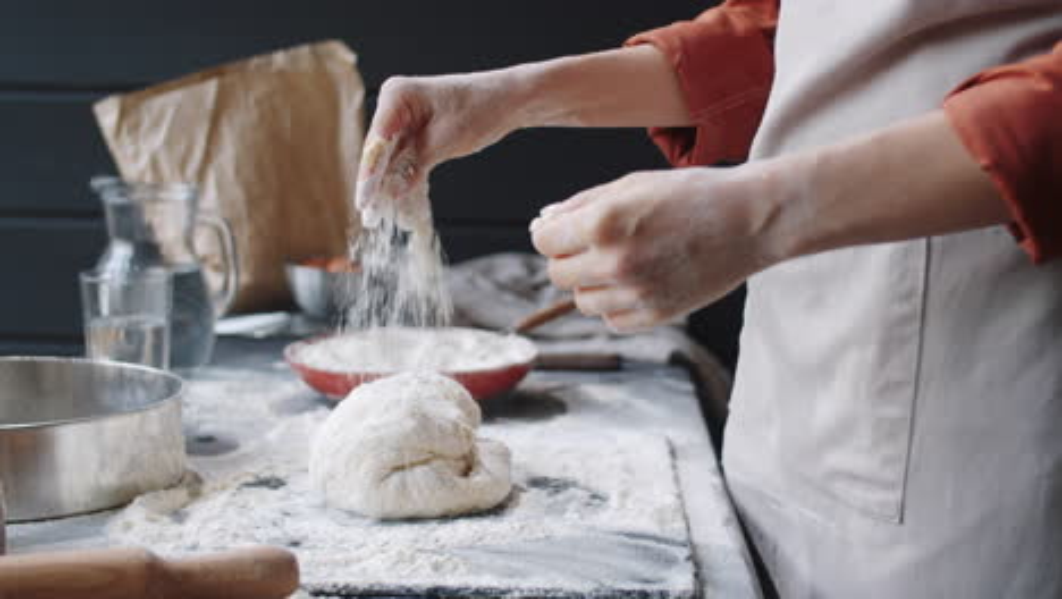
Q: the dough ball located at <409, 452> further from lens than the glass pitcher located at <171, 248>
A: No.
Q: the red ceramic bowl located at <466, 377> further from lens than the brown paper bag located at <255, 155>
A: No.
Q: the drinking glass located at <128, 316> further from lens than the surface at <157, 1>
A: No.
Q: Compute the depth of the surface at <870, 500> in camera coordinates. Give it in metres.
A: 1.492 metres.
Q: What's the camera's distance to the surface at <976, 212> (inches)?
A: 50.3 inches.
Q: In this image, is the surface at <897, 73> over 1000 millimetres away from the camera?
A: Yes.
